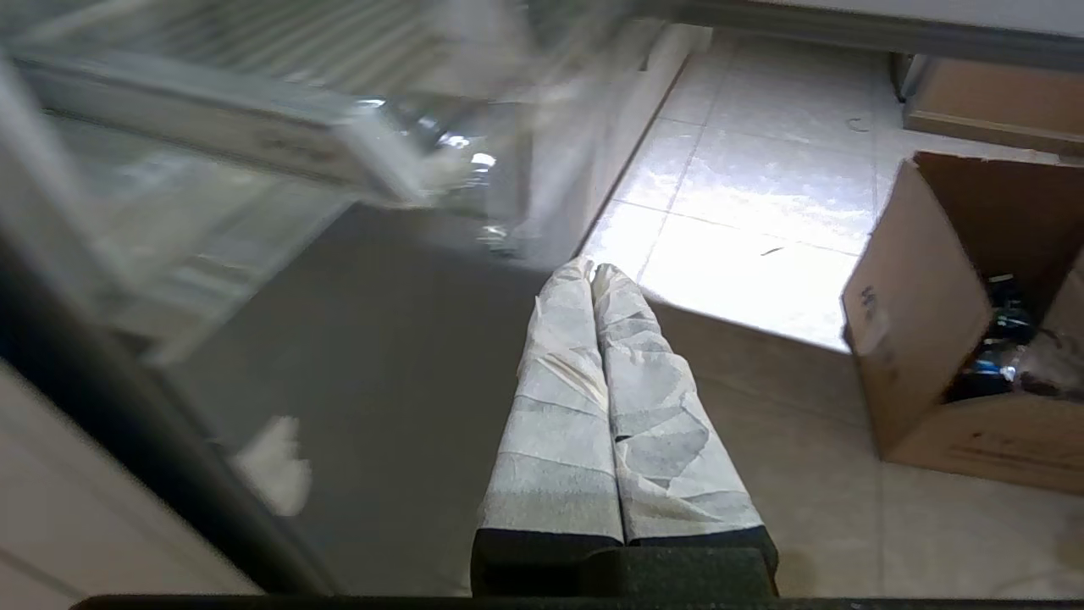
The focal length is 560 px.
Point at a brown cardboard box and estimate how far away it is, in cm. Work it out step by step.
Pixel: (984, 217)
Endpoints: (963, 158), (963, 473)
Size in the image = 473 − 158 = 315 px
Actual size ≈ 65.9 cm
Distance from the camera = focal length × actual size / size in the image = 560 × 65.9 / 315 = 117.2 cm
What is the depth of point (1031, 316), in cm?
128.4
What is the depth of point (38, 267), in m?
0.267
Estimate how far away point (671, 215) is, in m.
1.704
